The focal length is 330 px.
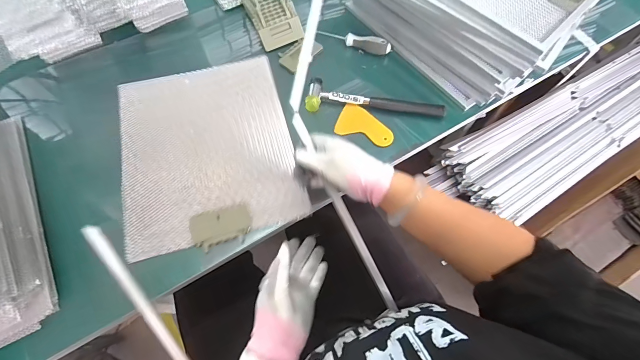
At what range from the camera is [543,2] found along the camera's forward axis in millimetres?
493

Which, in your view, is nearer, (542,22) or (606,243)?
(542,22)

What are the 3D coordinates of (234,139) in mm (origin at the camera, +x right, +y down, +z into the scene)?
(-146, -69, 557)

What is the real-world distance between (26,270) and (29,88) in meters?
0.728

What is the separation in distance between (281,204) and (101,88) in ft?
1.521

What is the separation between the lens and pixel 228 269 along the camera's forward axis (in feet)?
2.368

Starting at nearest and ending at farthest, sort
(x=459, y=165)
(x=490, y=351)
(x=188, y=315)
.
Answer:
(x=490, y=351)
(x=188, y=315)
(x=459, y=165)

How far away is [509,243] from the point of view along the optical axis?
15.31 inches

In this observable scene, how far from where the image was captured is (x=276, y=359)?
1.225 ft

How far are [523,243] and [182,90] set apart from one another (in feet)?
1.922

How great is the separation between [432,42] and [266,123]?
0.325m

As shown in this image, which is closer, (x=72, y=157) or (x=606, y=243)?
(x=72, y=157)

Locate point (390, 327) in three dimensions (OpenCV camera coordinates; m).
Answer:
(0.067, 0.139, 0.306)

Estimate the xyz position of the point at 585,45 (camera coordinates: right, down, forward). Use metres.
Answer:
(0.534, -0.272, 0.655)

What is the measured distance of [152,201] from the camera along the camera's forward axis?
0.505 meters

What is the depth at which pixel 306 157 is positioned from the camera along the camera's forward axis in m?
0.446

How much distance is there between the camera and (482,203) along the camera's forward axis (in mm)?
672

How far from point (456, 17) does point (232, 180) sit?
1.437 feet

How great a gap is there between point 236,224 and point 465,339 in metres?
0.337

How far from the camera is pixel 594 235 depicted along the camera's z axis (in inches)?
36.72

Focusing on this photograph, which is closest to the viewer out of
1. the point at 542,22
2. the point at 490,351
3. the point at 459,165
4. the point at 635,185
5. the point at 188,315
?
the point at 490,351

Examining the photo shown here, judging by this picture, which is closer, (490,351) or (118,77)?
(490,351)

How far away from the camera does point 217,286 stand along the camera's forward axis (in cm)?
68.9
